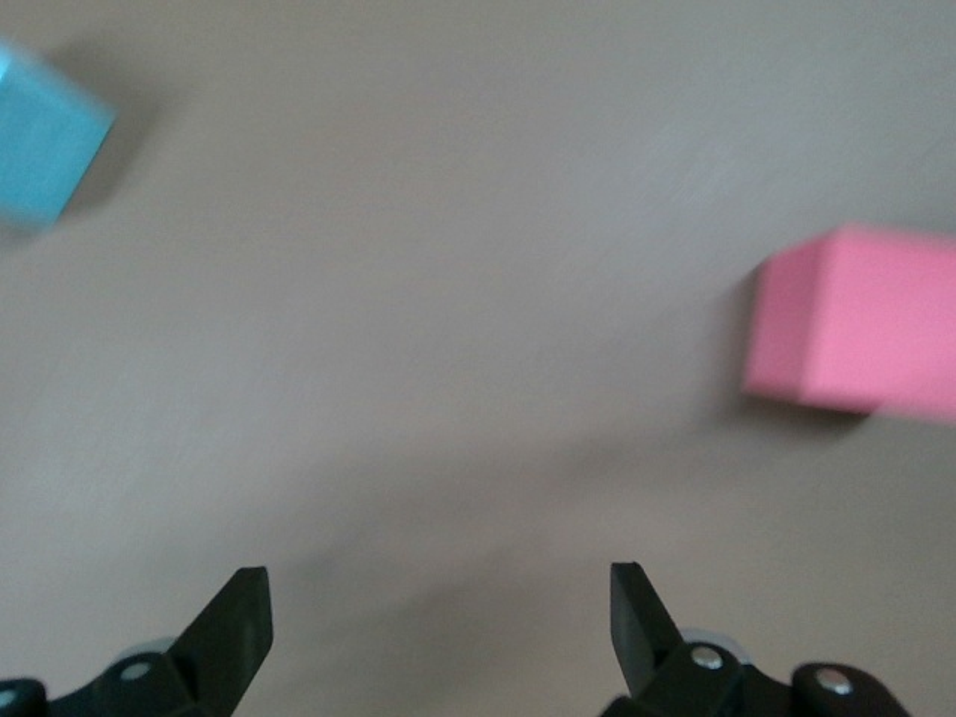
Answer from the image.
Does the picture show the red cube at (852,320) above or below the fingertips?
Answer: The red cube at (852,320) appears above the fingertips in the picture.
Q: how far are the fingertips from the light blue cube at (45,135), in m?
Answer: I estimate 0.268 meters.
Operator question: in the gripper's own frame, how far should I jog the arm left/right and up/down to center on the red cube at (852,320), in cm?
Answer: It's 13.5 centimeters right and 7.0 centimeters up.
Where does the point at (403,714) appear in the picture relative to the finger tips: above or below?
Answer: In the picture, the point at (403,714) is below the finger tips.
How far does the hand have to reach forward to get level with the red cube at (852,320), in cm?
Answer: About 3.5 centimeters.
